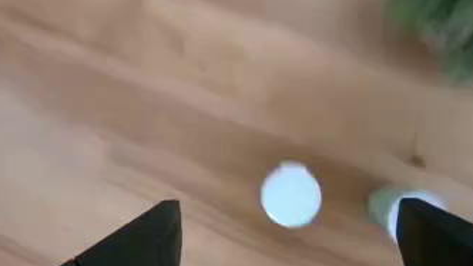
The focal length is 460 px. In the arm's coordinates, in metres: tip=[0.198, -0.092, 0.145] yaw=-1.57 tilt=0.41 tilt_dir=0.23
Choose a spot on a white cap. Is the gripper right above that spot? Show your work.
White cap: at (289, 195)
Where the gripper would land: (298, 188)
Gap right in the image ≈ -0.004 m
Gap up in the image ≈ -0.003 m
Image right, in the arm's axes = (cos(yaw), sin(yaw)) = (cos(-1.57), sin(-1.57)) = (0.001, -1.000)
Image up, in the arm's axes = (-sin(yaw), cos(yaw)) = (1.000, 0.001)
Move = gap right × image right + gap up × image up = -0.004 × (0.001, -1.000) + (-0.003) × (1.000, 0.001) = (-0.003, 0.004) m
Goal = tip + move = (0.198, -0.092) + (-0.003, 0.004) = (0.195, -0.088) m
Length of the move = √((-0.003)² + 0.004²) = 0.005 m
Lined up (within 0.02 m)? 0.005 < 0.02, so yes
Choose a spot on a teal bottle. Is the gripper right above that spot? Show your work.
Teal bottle: at (382, 206)
Where the gripper would land: (298, 188)
Gap right in the image ≈ 0.048 m
Gap up in the image ≈ -0.015 m
Image right, in the arm's axes = (cos(yaw), sin(yaw)) = (cos(-1.57), sin(-1.57)) = (0.001, -1.000)
Image up, in the arm's axes = (-sin(yaw), cos(yaw)) = (1.000, 0.001)
Move = gap right × image right + gap up × image up = 0.048 × (0.001, -1.000) + (-0.015) × (1.000, 0.001) = (-0.015, -0.048) m
Goal = tip + move = (0.198, -0.092) + (-0.015, -0.048) = (0.183, -0.140) m
Length of the move = √((-0.015)² + (-0.048)²) = 0.050 m
Lined up (within 0.02 m)? 0.050 ≥ 0.02, so no
